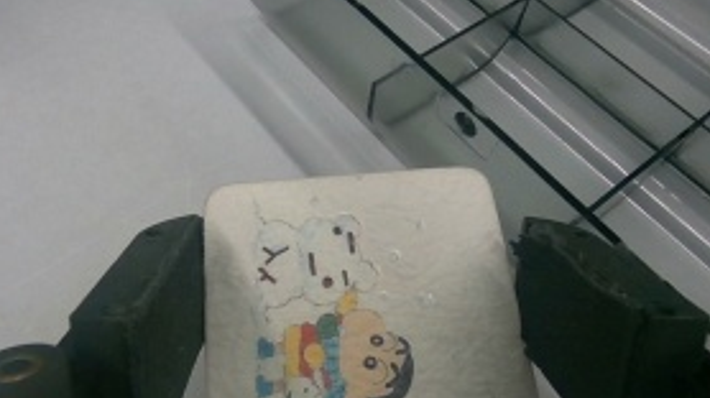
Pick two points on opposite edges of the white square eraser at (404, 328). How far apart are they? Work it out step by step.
Physical size ≈ 4.9 cm
Opposite edges: (208, 344), (516, 319)
Size in the image = √((516 − 208)² + (344 − 319)²) = 309 px
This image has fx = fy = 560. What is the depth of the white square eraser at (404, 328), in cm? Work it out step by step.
Depth = focal length × physical size ÷ size in the image = 560 × 4.9 ÷ 309 = 8.9 cm
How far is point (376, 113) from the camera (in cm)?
15.5
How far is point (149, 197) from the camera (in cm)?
15.8
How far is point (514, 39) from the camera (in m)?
0.18
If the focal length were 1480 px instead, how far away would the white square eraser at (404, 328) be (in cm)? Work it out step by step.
Depth = focal length × physical size ÷ size in the image = 1480 × 4.9 ÷ 309 = 23.5 cm
